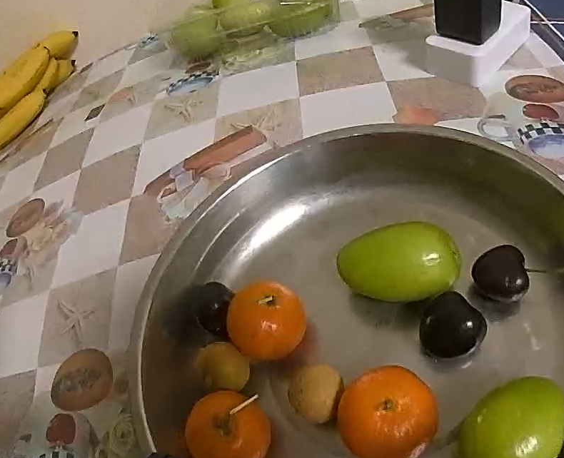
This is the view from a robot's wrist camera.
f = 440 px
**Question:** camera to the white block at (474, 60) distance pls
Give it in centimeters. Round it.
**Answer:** 28

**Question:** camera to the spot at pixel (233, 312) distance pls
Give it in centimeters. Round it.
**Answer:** 20

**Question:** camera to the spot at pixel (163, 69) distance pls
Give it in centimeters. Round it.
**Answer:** 44

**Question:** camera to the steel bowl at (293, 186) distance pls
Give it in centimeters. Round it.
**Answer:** 25

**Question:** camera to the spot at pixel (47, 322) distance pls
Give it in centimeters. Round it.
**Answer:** 27

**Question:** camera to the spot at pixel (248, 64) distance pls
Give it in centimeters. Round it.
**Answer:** 39

